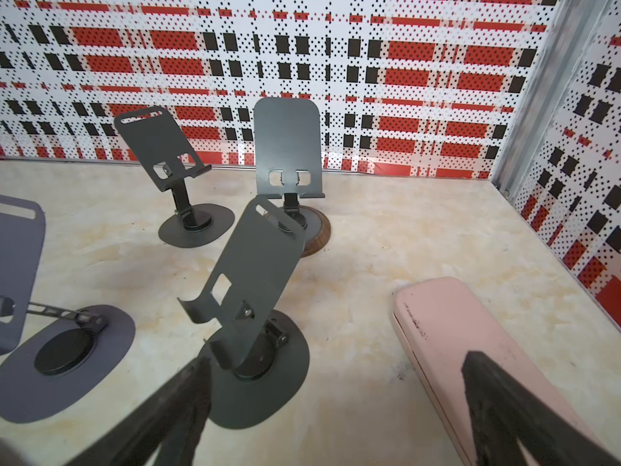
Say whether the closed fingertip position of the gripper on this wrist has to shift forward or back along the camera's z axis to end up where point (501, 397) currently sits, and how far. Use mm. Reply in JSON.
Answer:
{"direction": "back", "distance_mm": 26}

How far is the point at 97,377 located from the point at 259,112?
0.809 ft

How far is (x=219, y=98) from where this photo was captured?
46.3 centimetres

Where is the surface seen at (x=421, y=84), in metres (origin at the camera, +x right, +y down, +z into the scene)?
(0.180, -0.224, 0.397)

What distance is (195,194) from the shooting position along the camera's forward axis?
1.318 ft

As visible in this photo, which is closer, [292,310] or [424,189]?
[292,310]

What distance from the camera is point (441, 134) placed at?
43.1cm

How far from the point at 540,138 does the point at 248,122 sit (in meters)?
0.490

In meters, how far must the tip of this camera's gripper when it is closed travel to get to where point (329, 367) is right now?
0.120

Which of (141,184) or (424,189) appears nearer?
(424,189)

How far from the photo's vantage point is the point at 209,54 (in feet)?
1.387

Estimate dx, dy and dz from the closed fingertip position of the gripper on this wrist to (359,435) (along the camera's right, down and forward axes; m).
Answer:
(0.024, 0.075, 0.076)

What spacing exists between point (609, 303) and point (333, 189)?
0.371 m

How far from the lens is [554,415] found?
59 millimetres

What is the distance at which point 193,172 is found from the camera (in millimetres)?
315

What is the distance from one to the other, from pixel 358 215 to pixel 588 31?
0.371m

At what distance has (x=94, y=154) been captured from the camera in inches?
21.71

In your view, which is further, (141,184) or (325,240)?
(141,184)

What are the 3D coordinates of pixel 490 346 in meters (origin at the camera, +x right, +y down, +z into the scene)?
(0.128, 0.076, 0.175)

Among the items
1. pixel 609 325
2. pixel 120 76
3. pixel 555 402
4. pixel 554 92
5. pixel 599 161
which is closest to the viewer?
pixel 555 402

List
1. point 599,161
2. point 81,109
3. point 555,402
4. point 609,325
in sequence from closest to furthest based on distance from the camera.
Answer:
point 555,402
point 609,325
point 599,161
point 81,109

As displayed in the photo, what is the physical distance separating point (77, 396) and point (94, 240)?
0.183 m

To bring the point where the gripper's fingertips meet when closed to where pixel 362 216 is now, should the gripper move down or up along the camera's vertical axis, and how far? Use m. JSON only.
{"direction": "up", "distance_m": 0.070}

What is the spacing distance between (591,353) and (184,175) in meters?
0.422

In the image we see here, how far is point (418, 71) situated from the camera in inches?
15.26

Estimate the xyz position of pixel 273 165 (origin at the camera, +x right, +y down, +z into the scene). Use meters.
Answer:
(-0.037, -0.066, 0.274)

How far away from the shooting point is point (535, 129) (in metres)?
0.370
